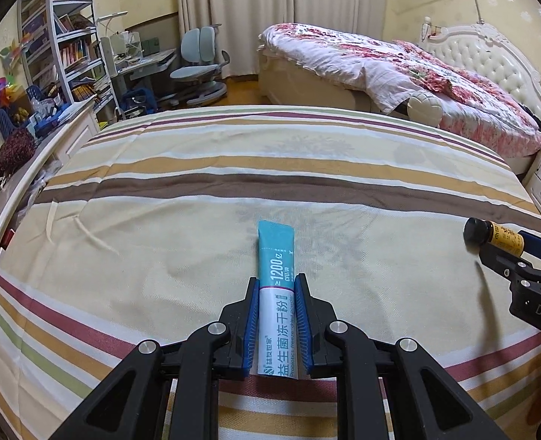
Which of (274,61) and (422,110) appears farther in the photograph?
(274,61)

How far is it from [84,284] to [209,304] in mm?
107

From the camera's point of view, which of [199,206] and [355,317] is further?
[199,206]

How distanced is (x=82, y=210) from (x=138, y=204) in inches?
3.02

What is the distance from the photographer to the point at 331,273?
133 mm

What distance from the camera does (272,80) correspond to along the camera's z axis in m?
1.573

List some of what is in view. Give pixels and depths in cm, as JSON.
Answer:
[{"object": "floral-quilted bed", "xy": [405, 69], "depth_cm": 46.6}, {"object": "striped bedsheet", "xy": [236, 170], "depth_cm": 20.0}]

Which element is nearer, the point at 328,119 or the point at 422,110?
the point at 328,119

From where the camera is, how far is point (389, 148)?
224 mm

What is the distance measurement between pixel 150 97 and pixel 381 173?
6.133ft

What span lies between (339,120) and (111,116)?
1.706 meters

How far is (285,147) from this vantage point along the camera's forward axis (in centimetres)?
22.3

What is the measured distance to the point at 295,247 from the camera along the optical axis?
0.147 meters

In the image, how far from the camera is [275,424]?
7.8cm

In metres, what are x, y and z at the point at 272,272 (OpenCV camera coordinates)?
(0.001, 0.028, 0.120)

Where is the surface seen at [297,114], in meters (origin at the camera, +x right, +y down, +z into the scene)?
(0.034, -0.137, 0.277)

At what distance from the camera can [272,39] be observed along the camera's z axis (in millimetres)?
1218

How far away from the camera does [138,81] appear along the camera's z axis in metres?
1.738
